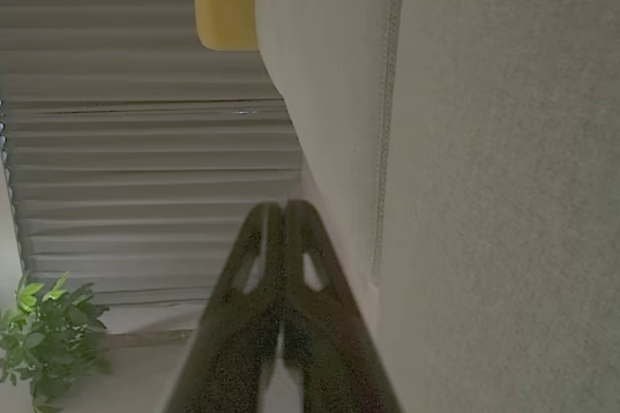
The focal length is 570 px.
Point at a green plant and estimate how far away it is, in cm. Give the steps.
Location: (47, 339)
Opposite edges: (0, 379), (97, 304)
Size in pixels = √((97 − 0)² + (379 − 304)²) = 123 px
True size ≈ 73.8 cm
Distance = focal length × true size ÷ size in pixels = 570 × 73.8 ÷ 123 = 342.0 cm
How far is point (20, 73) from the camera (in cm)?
366.6
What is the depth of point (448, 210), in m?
0.280
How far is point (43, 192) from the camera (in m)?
3.965
